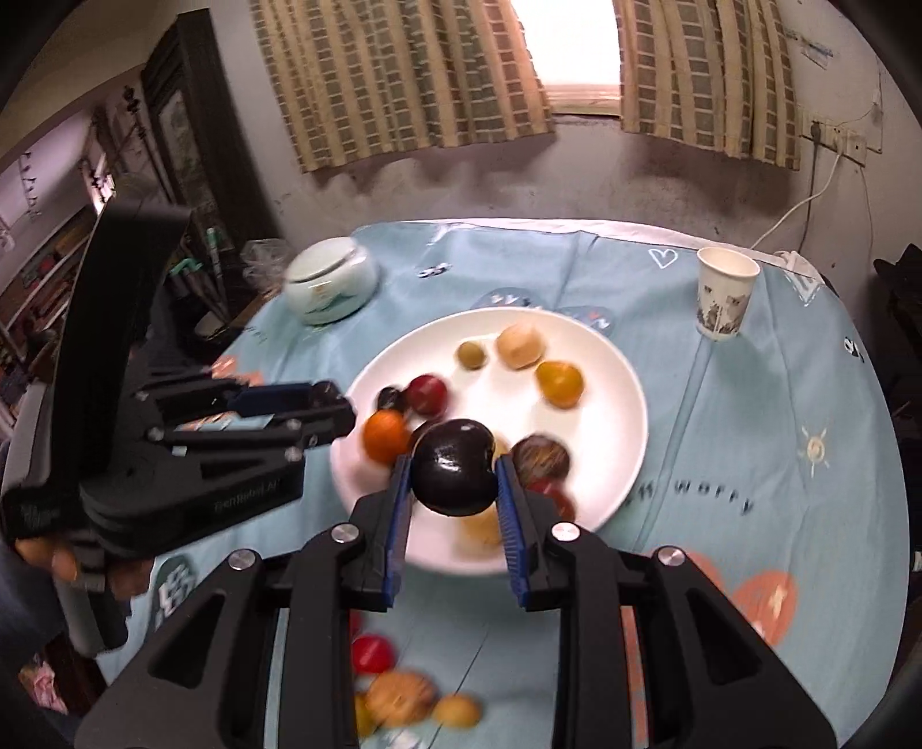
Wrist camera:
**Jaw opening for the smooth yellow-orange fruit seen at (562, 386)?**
1.5 in.

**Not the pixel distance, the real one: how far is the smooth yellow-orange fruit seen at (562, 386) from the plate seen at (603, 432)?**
2.0 in.

